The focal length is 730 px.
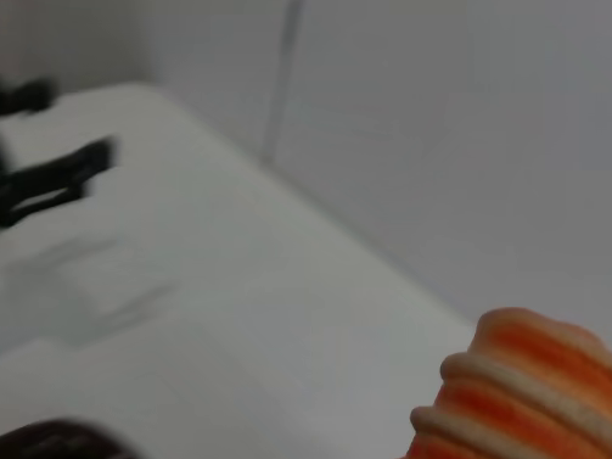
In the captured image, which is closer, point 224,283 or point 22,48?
point 224,283

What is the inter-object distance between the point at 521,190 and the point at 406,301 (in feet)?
0.467

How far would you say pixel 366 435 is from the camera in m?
0.500

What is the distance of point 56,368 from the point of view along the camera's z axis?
48.9 cm

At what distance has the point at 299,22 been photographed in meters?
0.635

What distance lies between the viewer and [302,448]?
1.578ft

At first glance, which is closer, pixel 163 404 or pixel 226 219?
pixel 163 404

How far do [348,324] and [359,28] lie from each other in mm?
237

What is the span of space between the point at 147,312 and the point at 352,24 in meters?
0.278

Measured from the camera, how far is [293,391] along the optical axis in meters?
0.517

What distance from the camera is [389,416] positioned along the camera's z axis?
20.34 inches

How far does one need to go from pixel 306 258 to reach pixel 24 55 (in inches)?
20.96

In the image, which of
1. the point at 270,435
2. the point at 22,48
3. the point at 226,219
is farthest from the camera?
the point at 22,48

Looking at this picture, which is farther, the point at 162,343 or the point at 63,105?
the point at 63,105

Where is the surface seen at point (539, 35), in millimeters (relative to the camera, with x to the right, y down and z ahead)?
(154, -128, 487)

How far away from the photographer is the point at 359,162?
64.2 cm

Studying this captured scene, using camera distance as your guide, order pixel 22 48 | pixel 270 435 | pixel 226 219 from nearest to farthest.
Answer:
1. pixel 270 435
2. pixel 226 219
3. pixel 22 48

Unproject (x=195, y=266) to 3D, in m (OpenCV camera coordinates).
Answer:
(-0.090, 0.030, 0.598)

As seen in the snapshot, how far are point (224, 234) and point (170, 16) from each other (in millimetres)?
257

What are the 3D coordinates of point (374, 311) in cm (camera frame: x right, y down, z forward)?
(5.6, 6.7, 60.2)

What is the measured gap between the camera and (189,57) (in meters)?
0.757

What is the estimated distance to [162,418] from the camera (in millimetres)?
475

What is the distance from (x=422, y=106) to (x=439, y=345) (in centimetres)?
18.9
